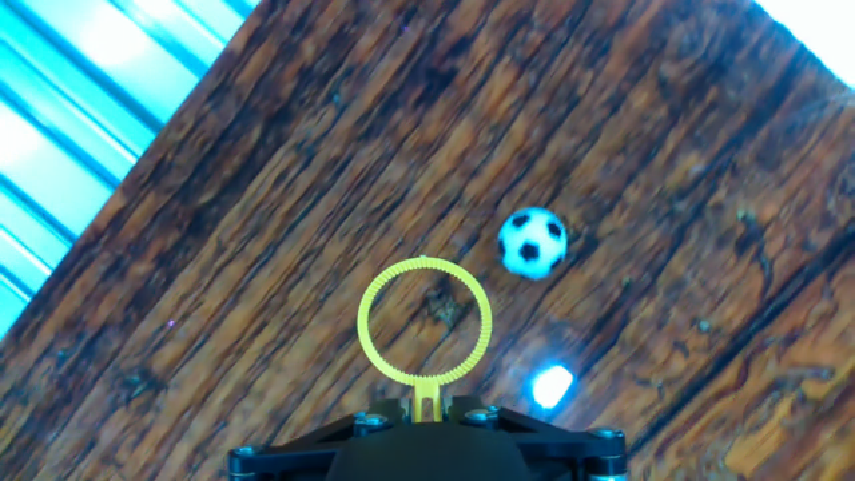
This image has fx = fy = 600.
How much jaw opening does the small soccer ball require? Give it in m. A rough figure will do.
roughly 0.04m
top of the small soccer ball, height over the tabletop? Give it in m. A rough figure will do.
roughly 0.04m
